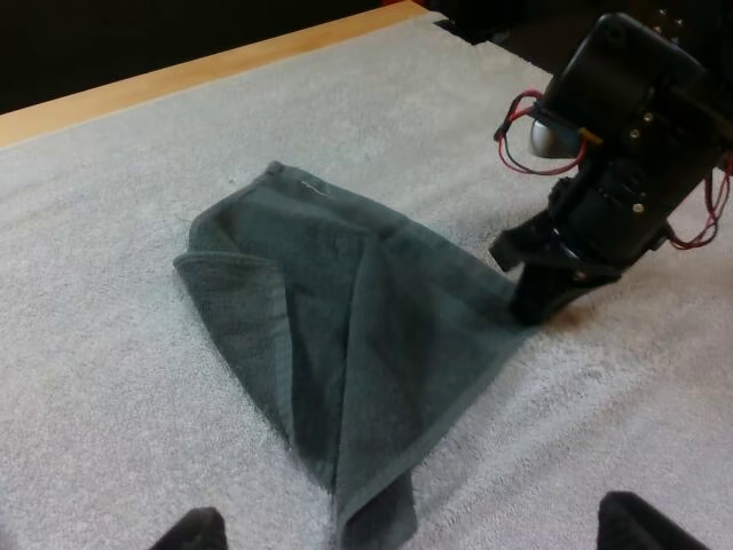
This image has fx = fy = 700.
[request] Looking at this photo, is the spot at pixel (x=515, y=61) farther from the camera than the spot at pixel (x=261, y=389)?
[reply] yes
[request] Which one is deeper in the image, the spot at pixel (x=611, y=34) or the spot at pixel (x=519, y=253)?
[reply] the spot at pixel (x=519, y=253)
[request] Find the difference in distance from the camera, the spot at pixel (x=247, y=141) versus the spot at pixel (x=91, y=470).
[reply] 9.0 inches
